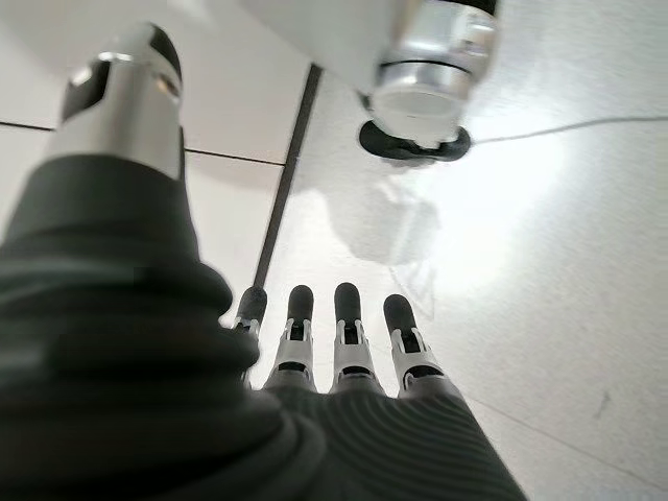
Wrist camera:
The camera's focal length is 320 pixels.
The actual distance between point (573, 476) and point (289, 62) is close to 840 millimeters.
The distance from point (378, 212) to point (556, 160) is 286 millimeters.
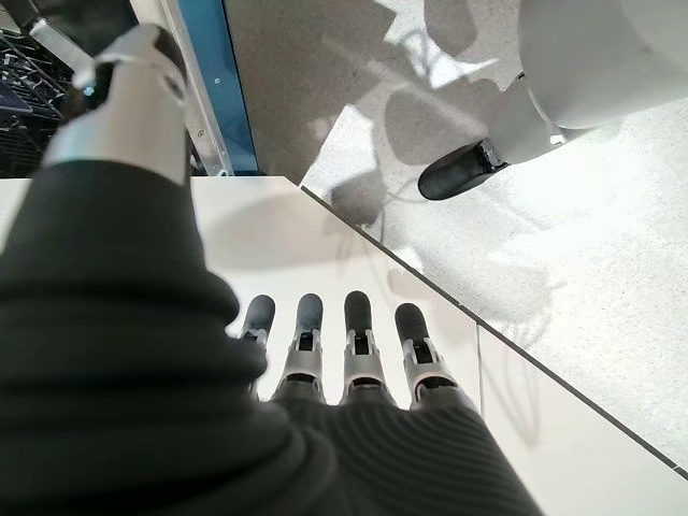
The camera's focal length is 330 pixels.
The actual distance between point (352, 251) and point (441, 119) is close to 291 millimeters.
The distance from point (450, 252) to point (511, 316) is 146 millimeters.
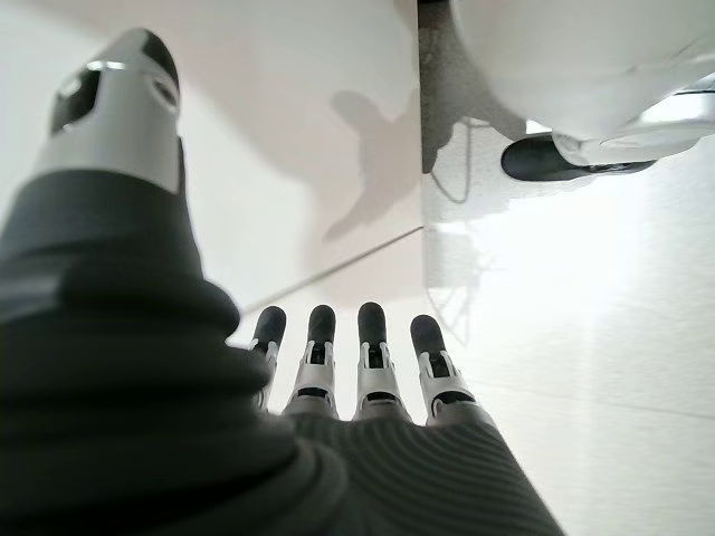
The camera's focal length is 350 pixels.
The actual distance between point (292, 313) and point (279, 149) is close to 115 millimeters.
The distance from point (588, 243) to point (543, 451) is 366 millimeters.
